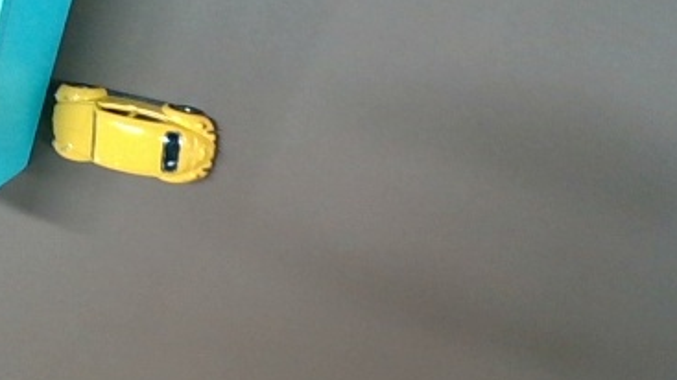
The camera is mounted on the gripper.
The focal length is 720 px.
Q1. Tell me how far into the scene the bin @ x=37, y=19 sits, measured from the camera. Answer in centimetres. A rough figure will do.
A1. 40 cm, roughly.

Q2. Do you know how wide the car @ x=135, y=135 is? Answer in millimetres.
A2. Somewhere near 47 mm.

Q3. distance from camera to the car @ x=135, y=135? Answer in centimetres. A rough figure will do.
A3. It's roughly 43 cm from the lens.

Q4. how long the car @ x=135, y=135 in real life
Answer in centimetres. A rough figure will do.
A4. Somewhere around 11 cm.

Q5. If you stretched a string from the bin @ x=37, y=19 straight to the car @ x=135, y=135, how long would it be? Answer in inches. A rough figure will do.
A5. ~3 in

